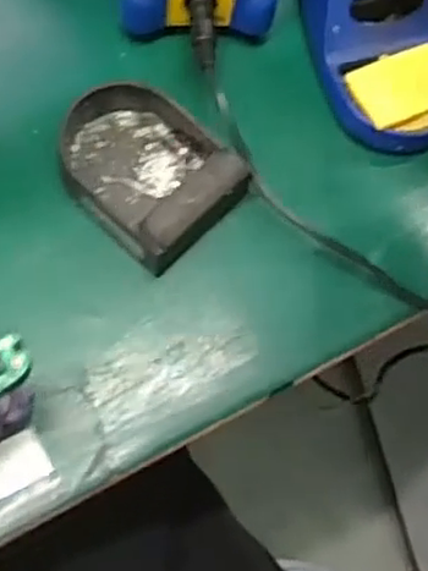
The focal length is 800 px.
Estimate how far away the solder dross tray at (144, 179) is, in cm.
44.9
